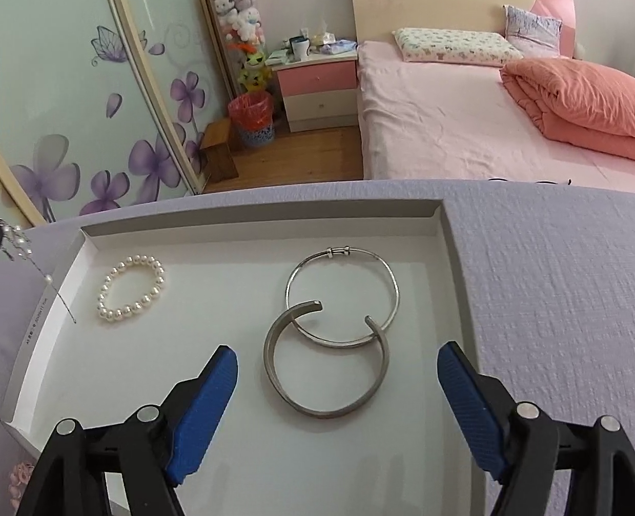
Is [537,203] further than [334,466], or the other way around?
[537,203]

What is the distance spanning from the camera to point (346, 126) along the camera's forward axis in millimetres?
1759

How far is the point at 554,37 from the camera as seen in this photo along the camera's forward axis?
3.756ft

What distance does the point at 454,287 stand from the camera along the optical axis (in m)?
0.162

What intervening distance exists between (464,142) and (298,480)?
91.1cm

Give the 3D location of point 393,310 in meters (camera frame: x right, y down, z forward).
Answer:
(0.044, 0.030, 0.178)

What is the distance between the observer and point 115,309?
8.53 inches

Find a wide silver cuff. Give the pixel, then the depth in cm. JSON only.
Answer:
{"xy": [283, 394], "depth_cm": 15.4}

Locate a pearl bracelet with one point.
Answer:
(131, 290)

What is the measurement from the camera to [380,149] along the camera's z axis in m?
0.842

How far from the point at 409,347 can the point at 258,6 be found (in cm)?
210.4

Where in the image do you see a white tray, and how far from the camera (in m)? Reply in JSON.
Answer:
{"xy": [457, 281], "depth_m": 0.159}

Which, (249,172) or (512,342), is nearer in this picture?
(512,342)

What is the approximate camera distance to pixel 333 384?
15.9 centimetres

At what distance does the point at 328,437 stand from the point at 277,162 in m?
1.626

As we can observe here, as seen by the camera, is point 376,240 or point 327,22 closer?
point 376,240

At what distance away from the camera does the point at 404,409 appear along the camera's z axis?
0.143 m

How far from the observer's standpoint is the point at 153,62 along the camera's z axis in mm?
1098

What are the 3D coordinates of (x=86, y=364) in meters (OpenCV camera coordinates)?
(-0.183, 0.081, 0.189)

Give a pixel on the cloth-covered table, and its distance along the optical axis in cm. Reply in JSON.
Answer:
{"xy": [595, 317], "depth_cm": 14.8}

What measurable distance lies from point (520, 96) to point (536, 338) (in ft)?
3.998

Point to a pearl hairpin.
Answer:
(21, 243)

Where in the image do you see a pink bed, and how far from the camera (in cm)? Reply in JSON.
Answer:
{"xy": [467, 127], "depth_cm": 85.0}
